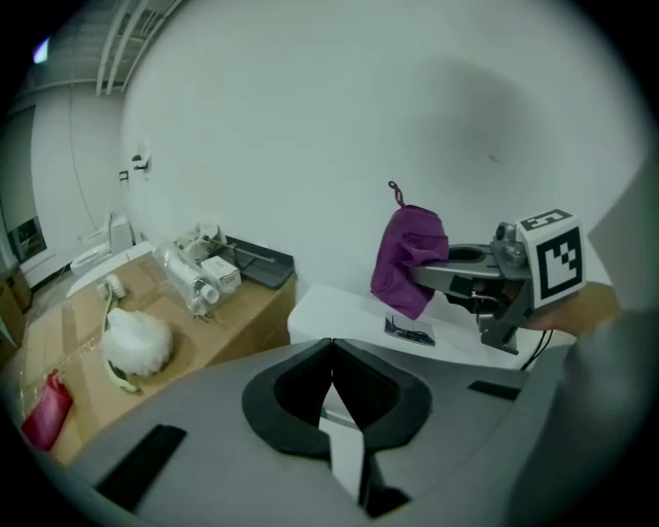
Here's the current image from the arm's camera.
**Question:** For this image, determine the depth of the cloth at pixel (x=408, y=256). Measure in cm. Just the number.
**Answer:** 16.3

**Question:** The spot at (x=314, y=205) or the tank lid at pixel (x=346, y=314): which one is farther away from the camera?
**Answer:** spot at (x=314, y=205)

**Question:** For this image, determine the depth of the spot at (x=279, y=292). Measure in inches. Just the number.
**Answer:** 15.5

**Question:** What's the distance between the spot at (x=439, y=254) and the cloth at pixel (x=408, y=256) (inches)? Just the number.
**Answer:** 1.5

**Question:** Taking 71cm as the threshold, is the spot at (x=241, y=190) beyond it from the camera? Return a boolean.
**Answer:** False

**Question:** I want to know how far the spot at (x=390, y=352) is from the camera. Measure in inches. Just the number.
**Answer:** 3.2

